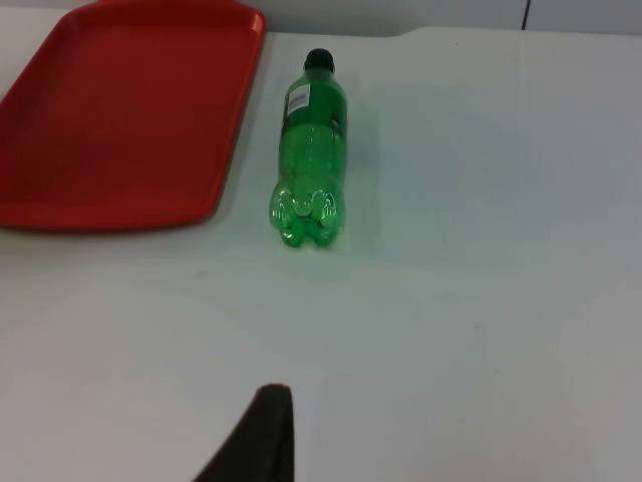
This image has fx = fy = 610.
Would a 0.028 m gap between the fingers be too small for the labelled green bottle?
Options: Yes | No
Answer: Yes
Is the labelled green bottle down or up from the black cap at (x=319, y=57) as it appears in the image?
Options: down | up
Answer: down
